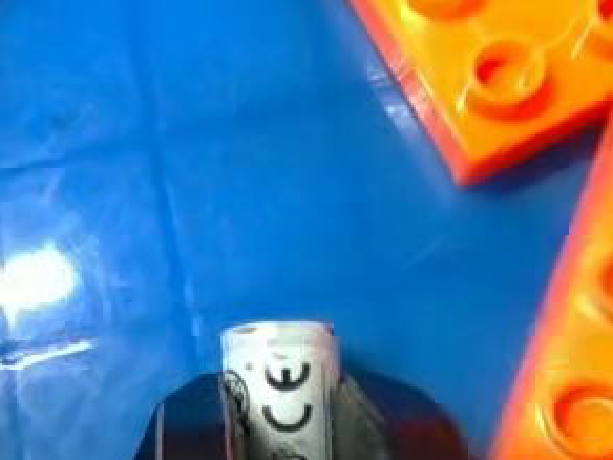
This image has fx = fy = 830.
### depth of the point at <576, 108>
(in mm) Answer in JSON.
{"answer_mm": 112}

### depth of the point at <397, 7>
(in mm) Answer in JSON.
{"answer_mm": 118}

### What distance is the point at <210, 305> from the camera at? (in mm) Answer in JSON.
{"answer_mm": 113}

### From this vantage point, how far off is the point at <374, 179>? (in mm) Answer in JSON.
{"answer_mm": 119}

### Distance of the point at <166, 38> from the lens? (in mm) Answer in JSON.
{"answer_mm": 127}

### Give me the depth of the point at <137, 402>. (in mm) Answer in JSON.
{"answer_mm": 108}

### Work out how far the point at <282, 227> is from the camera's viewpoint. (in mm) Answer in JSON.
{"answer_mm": 117}

